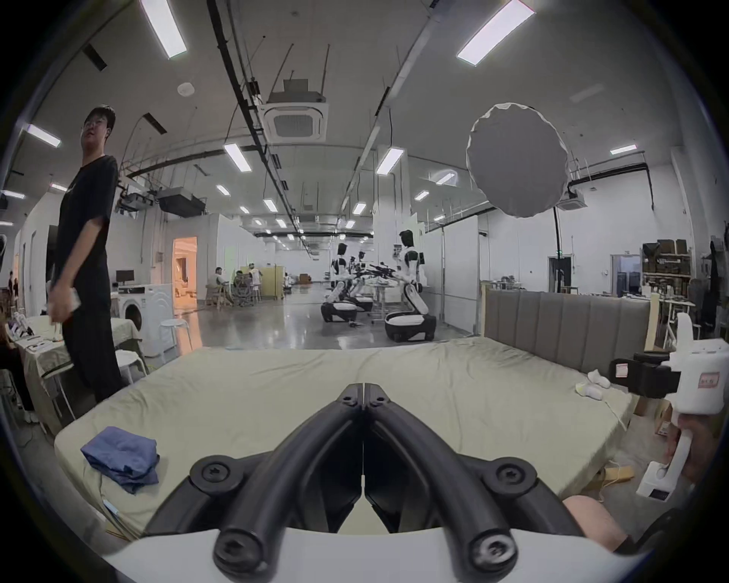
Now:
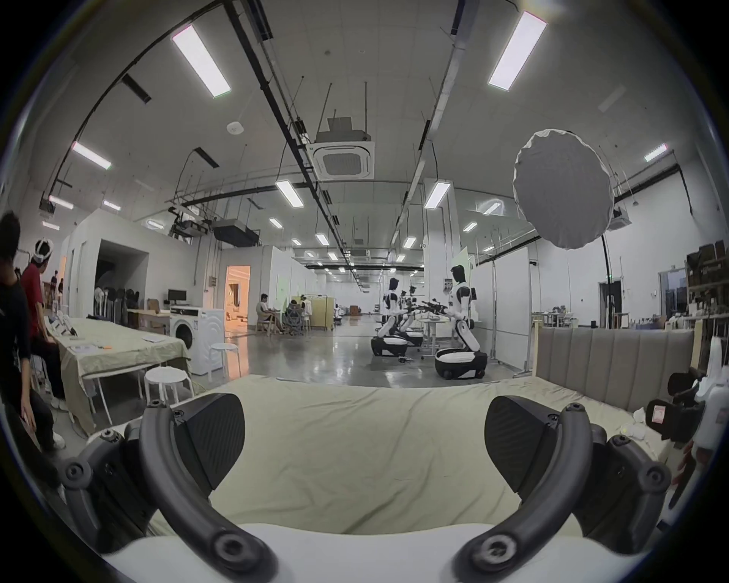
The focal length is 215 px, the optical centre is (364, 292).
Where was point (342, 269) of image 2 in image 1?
[291, 236]
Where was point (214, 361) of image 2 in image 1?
[165, 340]
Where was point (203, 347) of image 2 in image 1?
[152, 326]
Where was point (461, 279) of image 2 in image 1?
[410, 243]
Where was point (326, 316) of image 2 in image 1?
[275, 285]
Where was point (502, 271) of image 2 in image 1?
[451, 240]
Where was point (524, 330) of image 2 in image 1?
[472, 295]
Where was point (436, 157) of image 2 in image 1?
[392, 124]
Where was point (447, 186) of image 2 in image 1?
[400, 152]
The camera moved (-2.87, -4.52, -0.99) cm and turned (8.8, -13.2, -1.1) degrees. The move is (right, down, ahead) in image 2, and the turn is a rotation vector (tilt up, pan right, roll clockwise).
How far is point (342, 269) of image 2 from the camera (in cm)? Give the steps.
Match in image 1: (291, 236)
Lens distortion: small
With the camera's turn undone = (291, 236) rotated by (-8.8, 13.2, 1.1) degrees = (345, 271)
Disparity in x = 345 - 342 = 3 px, too small to triangulate
Depth by eye: about 864.0 cm
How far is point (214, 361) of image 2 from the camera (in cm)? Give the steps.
Match in image 1: (165, 340)
Lens distortion: too large to triangulate
Depth by eye: about 212.5 cm
